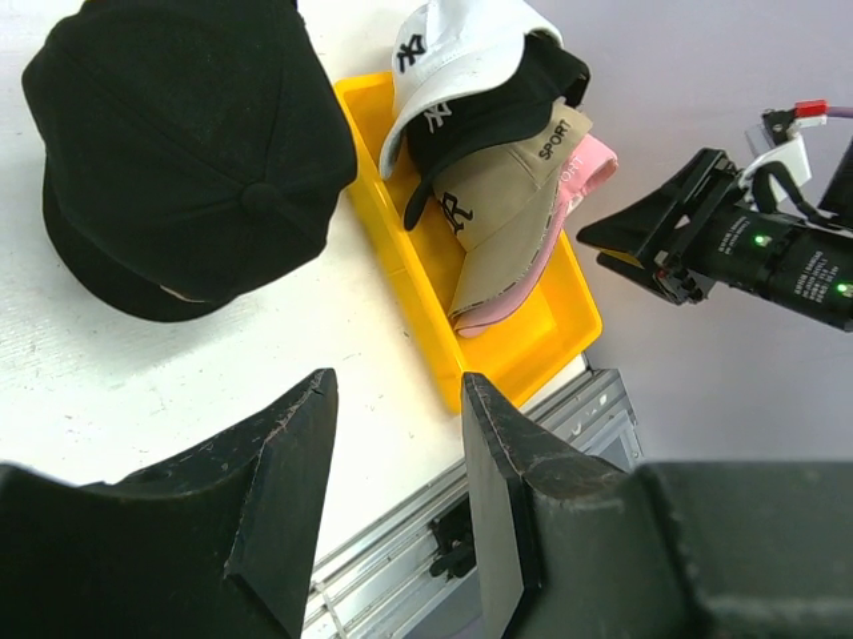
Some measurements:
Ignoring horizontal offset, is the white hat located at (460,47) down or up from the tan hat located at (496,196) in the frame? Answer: up
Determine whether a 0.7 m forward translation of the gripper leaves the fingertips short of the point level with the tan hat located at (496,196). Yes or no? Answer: no
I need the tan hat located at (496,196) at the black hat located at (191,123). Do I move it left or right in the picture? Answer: left
